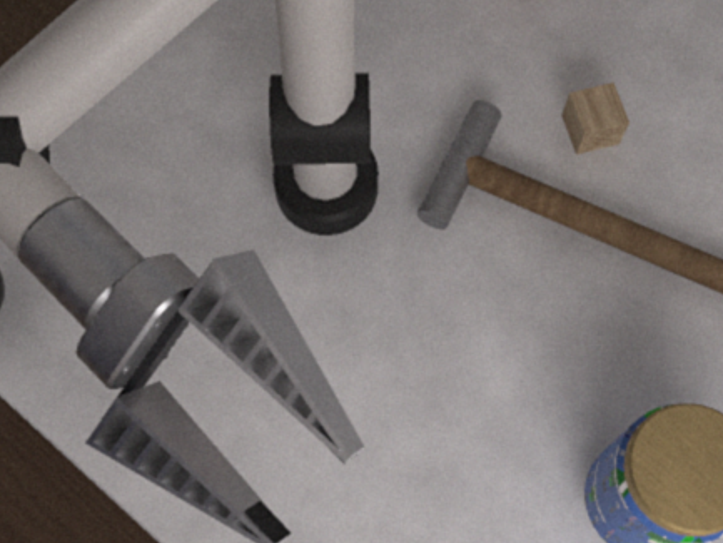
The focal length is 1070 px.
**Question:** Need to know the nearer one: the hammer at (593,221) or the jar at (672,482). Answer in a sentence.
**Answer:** For the hammer at (593,221) versus the jar at (672,482), closer to the camera is the jar.

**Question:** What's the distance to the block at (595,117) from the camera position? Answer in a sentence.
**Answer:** The depth of the block at (595,117) is 85.5 centimeters.

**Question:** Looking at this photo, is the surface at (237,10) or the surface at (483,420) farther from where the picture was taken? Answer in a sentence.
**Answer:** Checking the surface at (237,10) against the surface at (483,420), the farther from the camera turns out to be the surface at (237,10).

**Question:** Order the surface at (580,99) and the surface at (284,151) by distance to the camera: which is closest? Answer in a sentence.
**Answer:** Of the two, the surface at (580,99) and the surface at (284,151), the one nearest the camera is the surface at (284,151).

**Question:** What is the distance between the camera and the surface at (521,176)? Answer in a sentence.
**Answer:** In camera coordinates, the surface at (521,176) has a depth of 85.3 centimeters.

